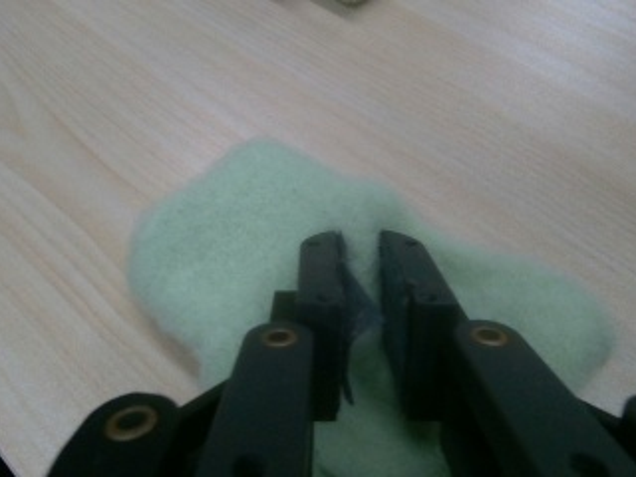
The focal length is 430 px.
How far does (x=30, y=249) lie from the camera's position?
0.437 ft

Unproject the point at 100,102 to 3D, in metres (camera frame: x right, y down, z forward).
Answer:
(-0.079, -0.049, 0.155)

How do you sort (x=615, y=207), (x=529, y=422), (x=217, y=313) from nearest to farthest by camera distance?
1. (x=529, y=422)
2. (x=217, y=313)
3. (x=615, y=207)

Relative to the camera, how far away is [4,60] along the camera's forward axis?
167mm

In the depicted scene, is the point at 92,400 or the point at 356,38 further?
the point at 356,38

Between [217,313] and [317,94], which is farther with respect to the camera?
[317,94]

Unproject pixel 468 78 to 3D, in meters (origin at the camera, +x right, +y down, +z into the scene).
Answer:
(0.052, -0.056, 0.149)

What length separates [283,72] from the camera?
0.15m

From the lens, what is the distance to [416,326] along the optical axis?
0.240ft

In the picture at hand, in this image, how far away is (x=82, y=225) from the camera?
0.14 m

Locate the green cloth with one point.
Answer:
[233,239]

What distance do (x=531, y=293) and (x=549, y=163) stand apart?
0.185ft

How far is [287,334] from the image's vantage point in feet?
0.23

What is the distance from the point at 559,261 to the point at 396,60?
8.7cm

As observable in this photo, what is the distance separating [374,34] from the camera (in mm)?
161

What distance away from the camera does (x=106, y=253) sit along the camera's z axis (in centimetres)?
13.1

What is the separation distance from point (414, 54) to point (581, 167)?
6.8cm

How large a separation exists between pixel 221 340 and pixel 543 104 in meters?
0.13
